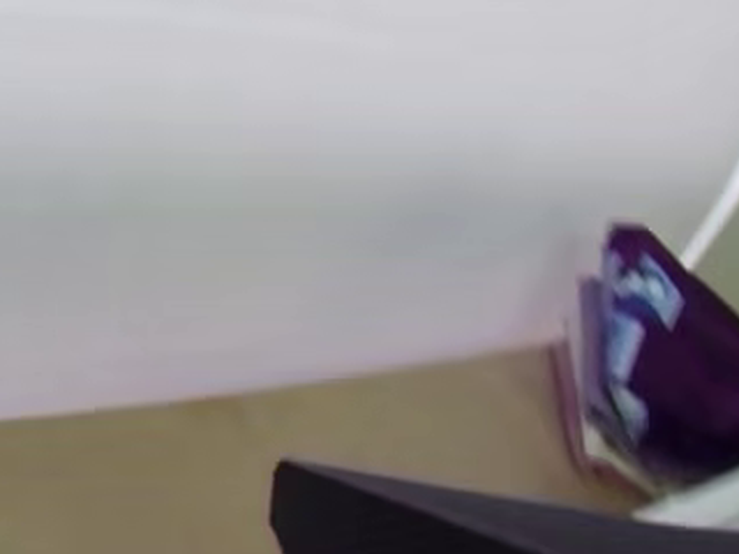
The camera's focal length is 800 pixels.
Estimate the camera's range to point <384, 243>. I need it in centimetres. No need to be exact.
about 65 cm

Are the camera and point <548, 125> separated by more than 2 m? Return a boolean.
false

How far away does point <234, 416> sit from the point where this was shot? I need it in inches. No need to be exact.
about 19 in

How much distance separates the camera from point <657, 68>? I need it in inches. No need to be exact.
about 29 in

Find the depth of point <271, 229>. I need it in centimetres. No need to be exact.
about 55 cm

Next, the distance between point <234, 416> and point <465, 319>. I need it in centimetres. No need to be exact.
about 33 cm

